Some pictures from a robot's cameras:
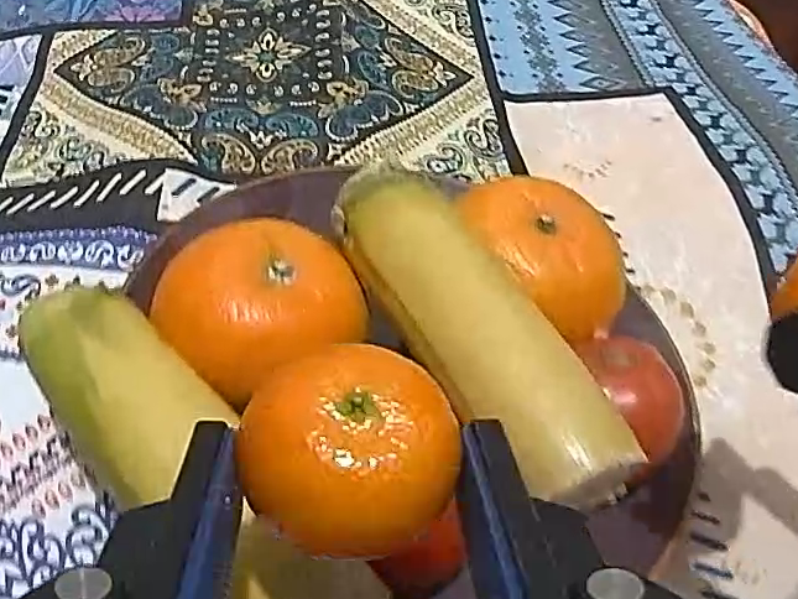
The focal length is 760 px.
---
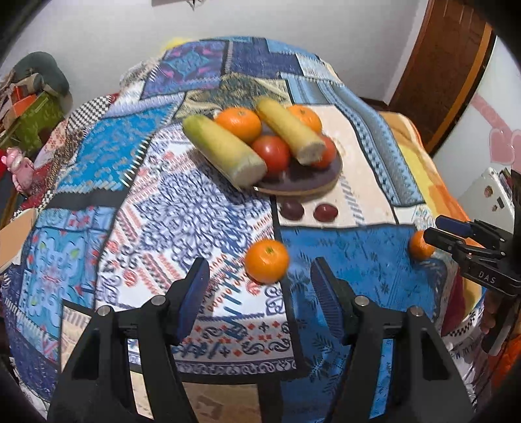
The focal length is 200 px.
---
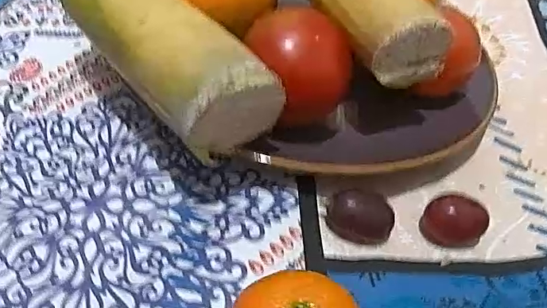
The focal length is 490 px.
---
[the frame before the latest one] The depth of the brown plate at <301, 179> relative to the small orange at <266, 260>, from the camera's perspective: farther.
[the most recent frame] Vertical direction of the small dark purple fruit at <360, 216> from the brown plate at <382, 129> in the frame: down
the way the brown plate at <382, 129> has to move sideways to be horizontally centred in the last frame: left.
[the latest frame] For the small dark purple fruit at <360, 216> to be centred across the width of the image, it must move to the left.
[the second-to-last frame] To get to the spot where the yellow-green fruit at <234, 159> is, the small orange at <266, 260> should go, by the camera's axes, 0.028 m left, 0.081 m up and 0.029 m forward.
